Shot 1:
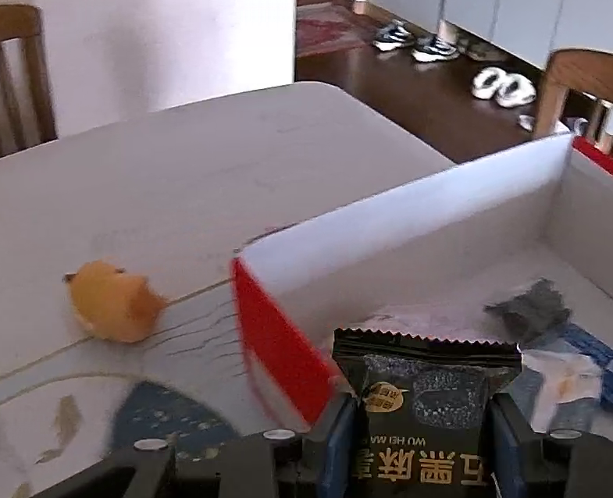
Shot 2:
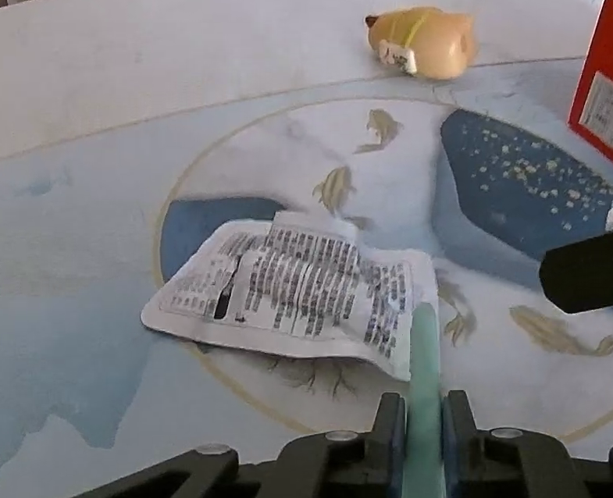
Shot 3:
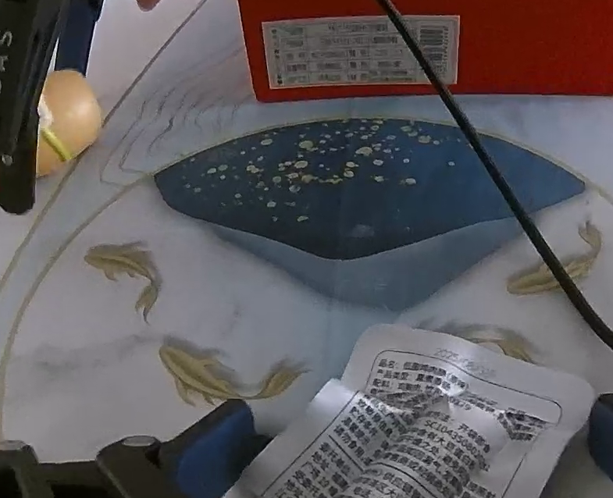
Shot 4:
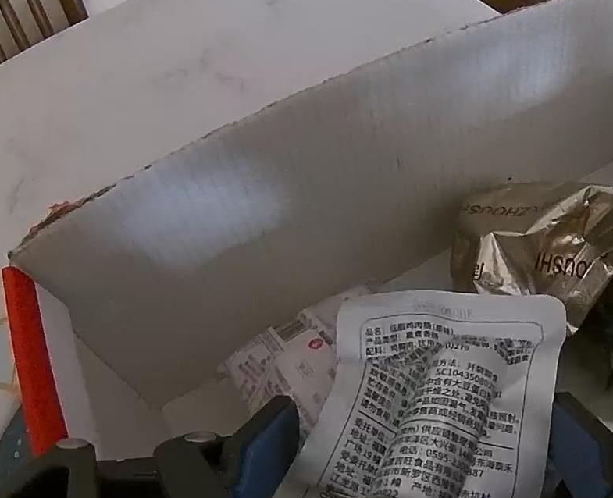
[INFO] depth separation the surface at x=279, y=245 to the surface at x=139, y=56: 22 cm.
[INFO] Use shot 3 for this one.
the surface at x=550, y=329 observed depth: 17 cm.
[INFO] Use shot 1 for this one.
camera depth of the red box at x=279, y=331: 27 cm.
